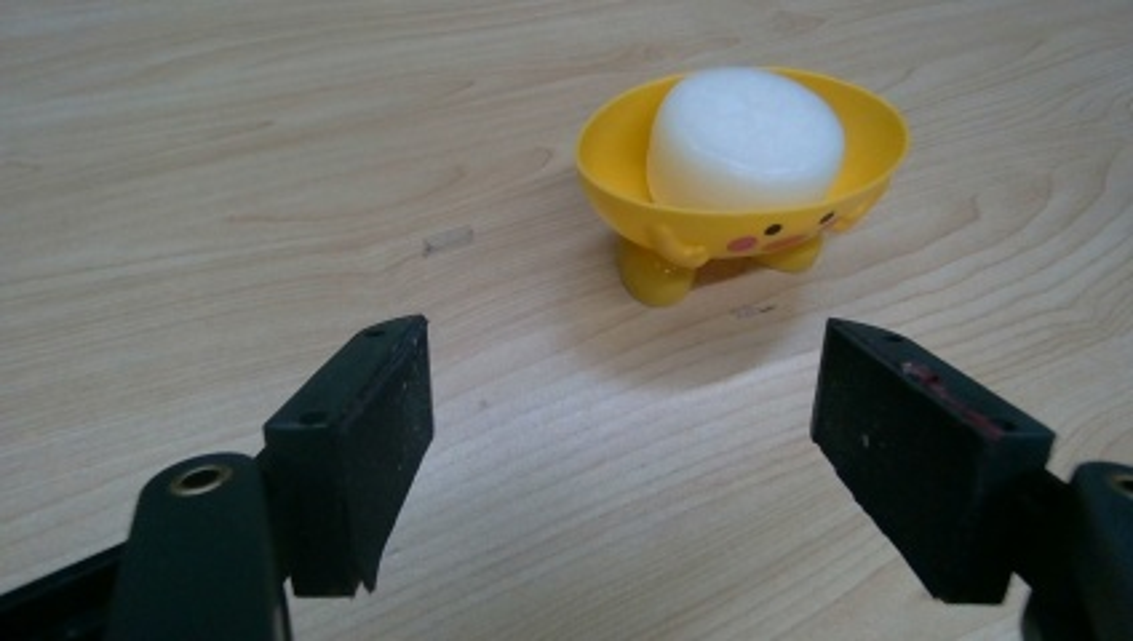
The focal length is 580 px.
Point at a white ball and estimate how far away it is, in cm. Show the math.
Position in the image: (749, 140)
Endpoints: (653, 138), (843, 138)
Span in pixels = 843 - 653 = 190 px
Real span ~ 6.3 cm
Distance from the camera = focal length * real span / span in pixels = 580 * 6.3 / 190 = 19.2 cm
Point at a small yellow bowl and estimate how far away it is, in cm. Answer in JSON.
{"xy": [674, 239], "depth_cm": 18.8}
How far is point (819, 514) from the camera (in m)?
0.185
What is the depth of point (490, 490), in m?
0.181
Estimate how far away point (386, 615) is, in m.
0.160
